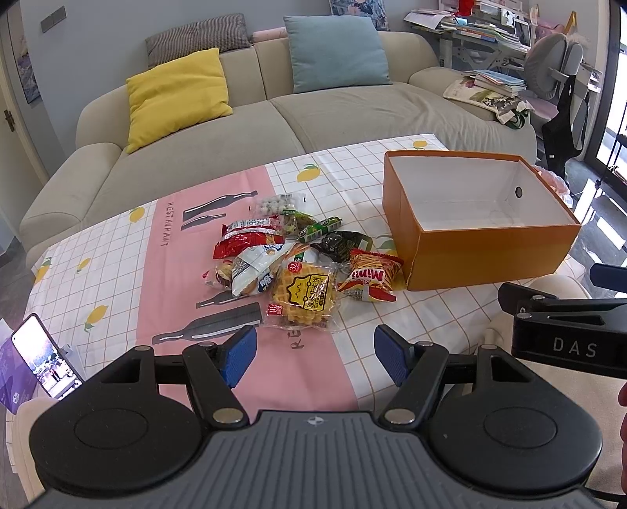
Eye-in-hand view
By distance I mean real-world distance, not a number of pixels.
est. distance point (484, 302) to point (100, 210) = 980 mm
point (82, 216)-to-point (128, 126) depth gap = 347 mm
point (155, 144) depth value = 920 mm
